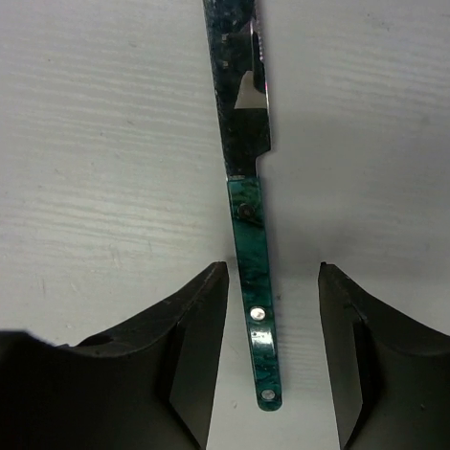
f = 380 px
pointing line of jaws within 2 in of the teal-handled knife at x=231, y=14 no
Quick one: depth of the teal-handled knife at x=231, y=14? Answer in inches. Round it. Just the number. 5
